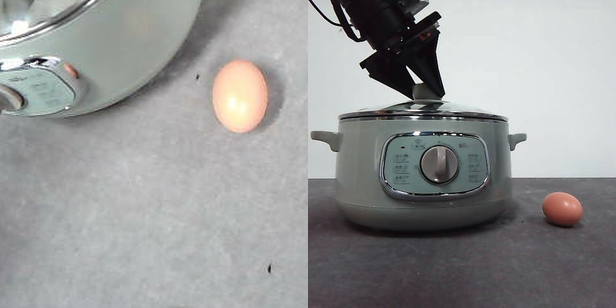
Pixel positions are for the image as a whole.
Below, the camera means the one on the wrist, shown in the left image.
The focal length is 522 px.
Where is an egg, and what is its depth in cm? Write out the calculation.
Pixel: (240, 94)
Endpoints: (240, 59), (240, 132)
Size in the image = 132 - 59 = 73 px
Physical size ≈ 5.7 cm
Distance from the camera = focal length × physical size / size in the image = 522 × 5.7 / 73 = 40.8 cm
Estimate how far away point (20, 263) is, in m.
0.42
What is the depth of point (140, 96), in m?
0.46
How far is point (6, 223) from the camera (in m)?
0.44
